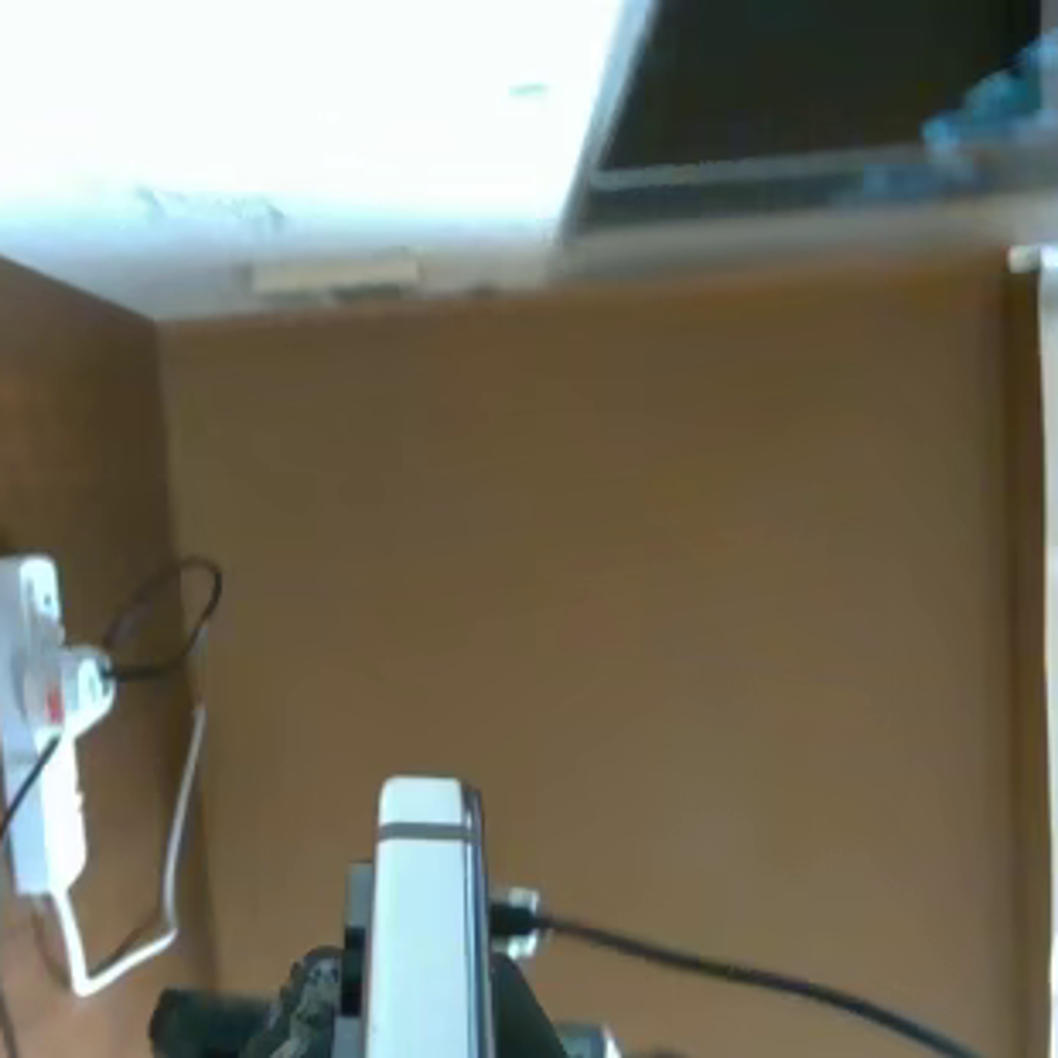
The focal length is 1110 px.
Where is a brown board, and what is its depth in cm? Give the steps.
Location: (619, 523)
Edge pixels: (210, 707), (1039, 667)
Size in pixels = √((1039 − 210)² + (707 − 667)²) = 830 px
Physical size ≈ 75.6 cm
Depth = focal length × physical size / size in pixels = 1110 × 75.6 / 830 = 101.1 cm
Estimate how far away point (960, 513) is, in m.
0.972
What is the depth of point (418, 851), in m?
0.095
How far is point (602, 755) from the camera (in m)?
1.027
